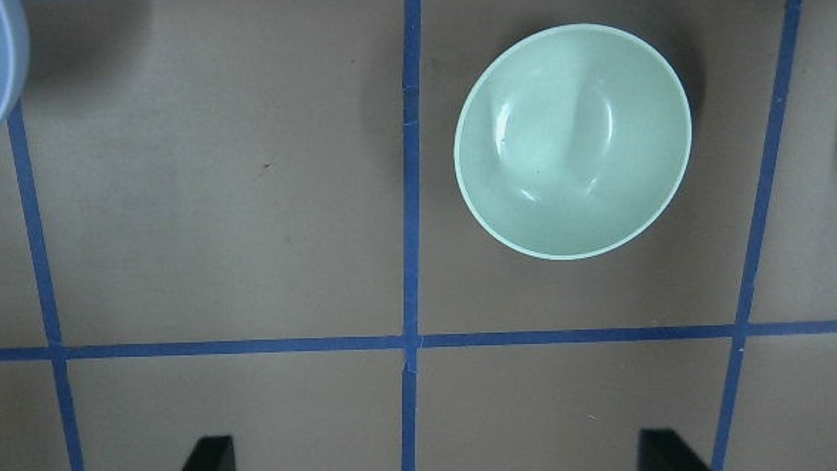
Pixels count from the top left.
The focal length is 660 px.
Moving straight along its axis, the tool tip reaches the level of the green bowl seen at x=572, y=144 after 276 mm.
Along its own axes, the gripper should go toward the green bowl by 108 mm right and 69 mm up.
